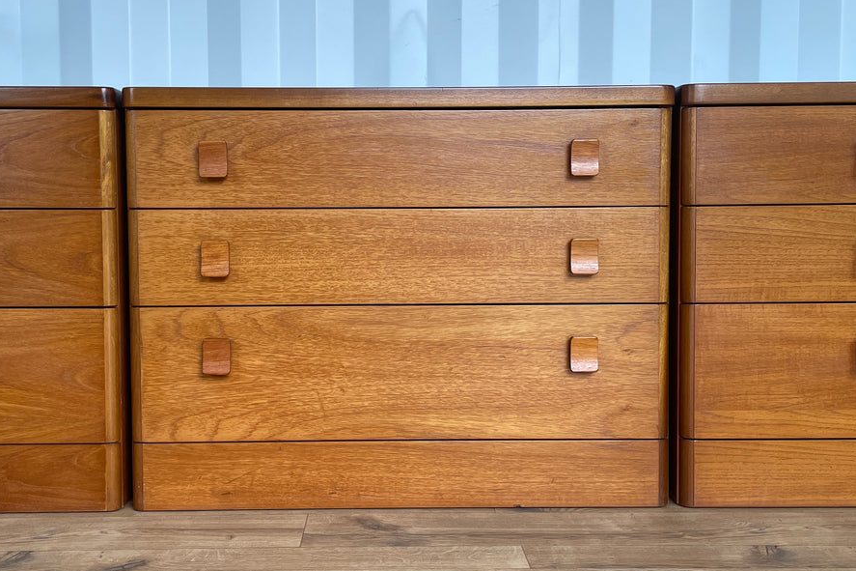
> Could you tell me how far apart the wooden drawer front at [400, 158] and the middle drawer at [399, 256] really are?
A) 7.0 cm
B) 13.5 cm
B
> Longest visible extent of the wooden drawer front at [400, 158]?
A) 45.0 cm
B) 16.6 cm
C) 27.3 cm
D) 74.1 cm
D
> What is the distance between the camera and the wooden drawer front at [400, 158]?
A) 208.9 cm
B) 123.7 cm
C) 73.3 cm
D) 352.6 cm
B
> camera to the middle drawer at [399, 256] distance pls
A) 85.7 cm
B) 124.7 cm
B
